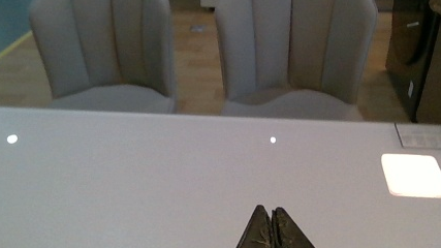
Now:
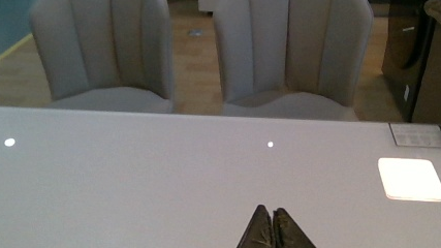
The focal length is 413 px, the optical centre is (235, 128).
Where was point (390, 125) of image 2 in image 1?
[396, 125]
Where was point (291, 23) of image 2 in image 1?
[294, 19]
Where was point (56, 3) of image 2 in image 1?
[56, 0]
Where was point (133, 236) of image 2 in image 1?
[133, 240]
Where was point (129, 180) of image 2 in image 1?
[129, 182]
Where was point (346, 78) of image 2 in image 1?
[350, 75]
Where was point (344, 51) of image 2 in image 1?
[348, 48]
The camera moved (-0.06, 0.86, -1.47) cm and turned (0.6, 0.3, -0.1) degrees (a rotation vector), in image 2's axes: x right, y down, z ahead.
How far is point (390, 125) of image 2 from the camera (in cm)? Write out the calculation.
Match in image 1: (396, 125)
Lens distortion: small
Corrected for the turn = (396, 125) rotated by (-0.6, -0.3, 0.1) degrees = (394, 130)
Parallax in y = 130 - 125 = 5 px, too small to triangulate
Depth by eye ≈ 77.8 cm
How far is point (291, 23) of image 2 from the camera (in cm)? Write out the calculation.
Match in image 1: (294, 19)
Lens distortion: small
Corrected for the turn = (294, 19) rotated by (-0.6, -0.3, 0.1) degrees = (292, 24)
Parallax in x = 292 - 291 = 1 px, too small to triangulate
Depth by eye ≈ 124.1 cm
